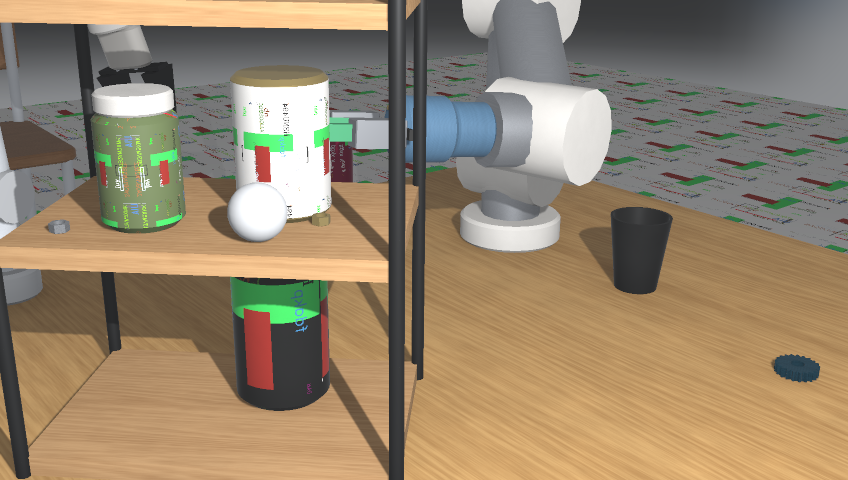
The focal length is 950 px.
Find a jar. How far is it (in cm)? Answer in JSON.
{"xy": [280, 341], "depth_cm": 77.3}
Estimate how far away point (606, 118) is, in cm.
100.7
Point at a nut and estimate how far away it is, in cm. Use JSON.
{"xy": [59, 226], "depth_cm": 69.7}
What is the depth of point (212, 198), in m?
0.79
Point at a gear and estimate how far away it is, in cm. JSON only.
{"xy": [797, 368], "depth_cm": 89.9}
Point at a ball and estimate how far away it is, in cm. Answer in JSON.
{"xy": [257, 212], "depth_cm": 66.2}
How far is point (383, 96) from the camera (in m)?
5.38
